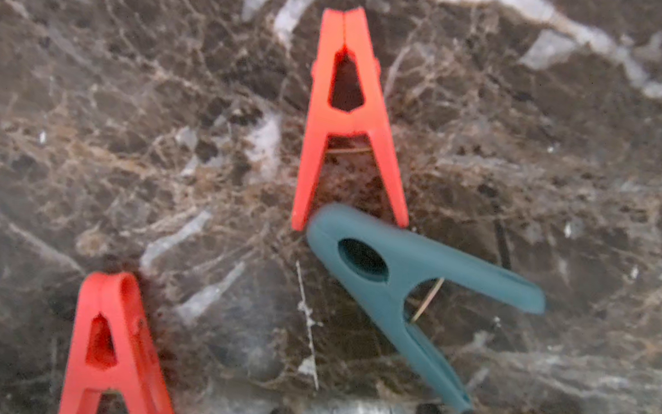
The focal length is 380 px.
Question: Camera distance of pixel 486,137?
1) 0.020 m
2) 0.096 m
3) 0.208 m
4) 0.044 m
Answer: 2

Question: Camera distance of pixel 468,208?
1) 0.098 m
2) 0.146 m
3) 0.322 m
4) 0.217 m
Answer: 1

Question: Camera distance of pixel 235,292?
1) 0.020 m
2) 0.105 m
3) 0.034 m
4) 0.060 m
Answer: 2

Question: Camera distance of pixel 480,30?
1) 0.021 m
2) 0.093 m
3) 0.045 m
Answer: 2

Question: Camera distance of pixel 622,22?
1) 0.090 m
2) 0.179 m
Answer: 1

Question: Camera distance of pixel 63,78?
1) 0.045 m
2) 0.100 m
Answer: 2

